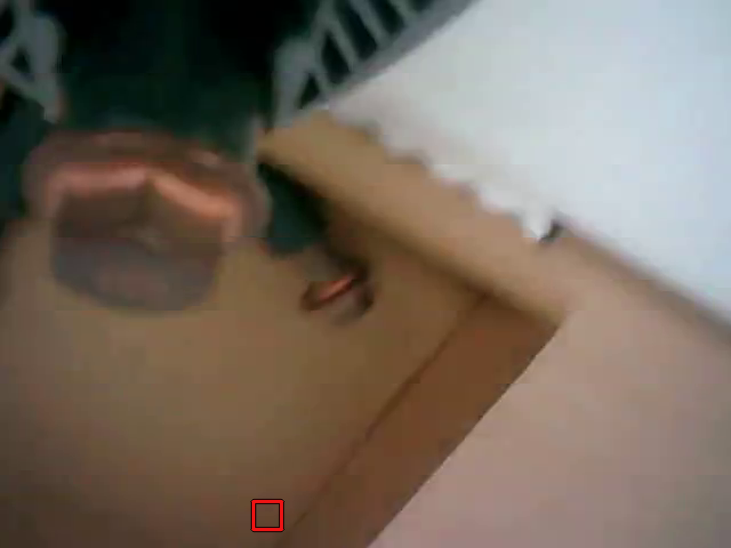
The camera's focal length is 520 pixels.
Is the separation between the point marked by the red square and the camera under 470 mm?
Yes.

